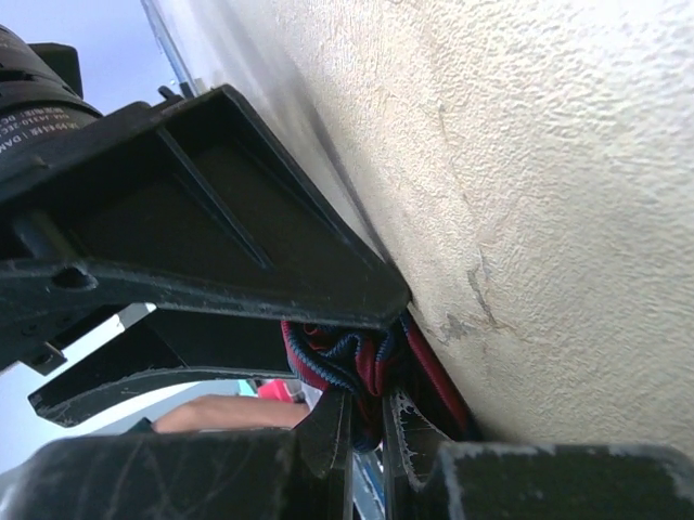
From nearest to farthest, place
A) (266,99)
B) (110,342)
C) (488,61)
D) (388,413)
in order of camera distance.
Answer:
(488,61) → (388,413) → (110,342) → (266,99)

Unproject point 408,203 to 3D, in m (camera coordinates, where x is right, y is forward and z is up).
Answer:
(0.014, 0.104, 0.013)

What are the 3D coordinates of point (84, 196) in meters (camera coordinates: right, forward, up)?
(-0.068, 0.127, 0.016)

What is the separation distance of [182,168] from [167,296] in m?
0.035

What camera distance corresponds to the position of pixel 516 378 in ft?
0.290

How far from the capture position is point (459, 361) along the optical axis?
0.114m

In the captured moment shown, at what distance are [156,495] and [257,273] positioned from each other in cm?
9.5

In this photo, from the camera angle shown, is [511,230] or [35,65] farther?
[35,65]

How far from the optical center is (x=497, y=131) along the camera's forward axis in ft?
0.211

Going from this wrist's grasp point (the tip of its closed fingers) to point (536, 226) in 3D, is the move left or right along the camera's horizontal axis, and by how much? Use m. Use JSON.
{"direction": "right", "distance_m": 0.019}

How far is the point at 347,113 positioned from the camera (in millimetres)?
117

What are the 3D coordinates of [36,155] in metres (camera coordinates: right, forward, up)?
(-0.080, 0.126, 0.027)

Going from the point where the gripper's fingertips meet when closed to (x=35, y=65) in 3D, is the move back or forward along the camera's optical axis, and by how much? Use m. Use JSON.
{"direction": "forward", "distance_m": 0.035}

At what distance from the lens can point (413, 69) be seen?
0.079 m

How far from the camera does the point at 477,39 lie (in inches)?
2.37

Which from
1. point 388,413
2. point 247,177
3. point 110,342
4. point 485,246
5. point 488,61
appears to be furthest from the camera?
point 110,342

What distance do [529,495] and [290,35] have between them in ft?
0.446

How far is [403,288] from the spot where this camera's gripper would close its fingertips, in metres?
0.037

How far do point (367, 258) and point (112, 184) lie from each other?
0.071m

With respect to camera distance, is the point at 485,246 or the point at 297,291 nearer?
the point at 485,246

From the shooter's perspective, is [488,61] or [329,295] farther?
[329,295]

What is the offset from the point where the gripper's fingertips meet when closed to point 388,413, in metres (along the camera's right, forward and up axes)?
(0.002, -0.032, 0.001)

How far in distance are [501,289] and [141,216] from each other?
3.87 inches

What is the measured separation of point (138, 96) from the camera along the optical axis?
2.574 feet

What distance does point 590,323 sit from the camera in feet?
0.201

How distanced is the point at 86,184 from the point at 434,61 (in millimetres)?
97

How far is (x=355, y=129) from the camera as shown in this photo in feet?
0.383
